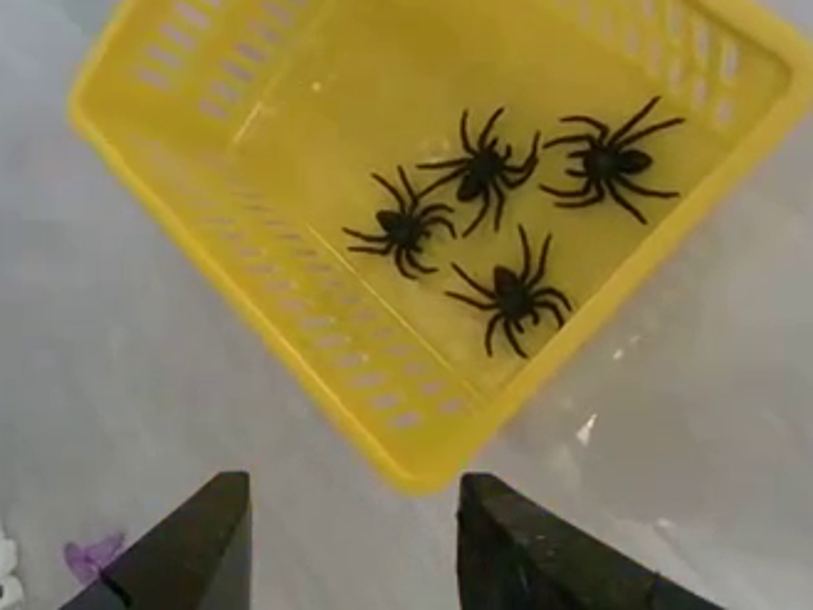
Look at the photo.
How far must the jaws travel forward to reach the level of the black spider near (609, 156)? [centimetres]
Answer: Approximately 11.1 centimetres.
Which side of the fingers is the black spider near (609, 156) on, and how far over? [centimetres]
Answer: Maybe 6.7 centimetres to the right.
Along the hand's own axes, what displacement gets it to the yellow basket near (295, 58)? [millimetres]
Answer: It's 11 millimetres to the left, 63 millimetres up and 172 millimetres forward.
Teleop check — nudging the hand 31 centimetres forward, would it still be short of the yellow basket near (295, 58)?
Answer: No
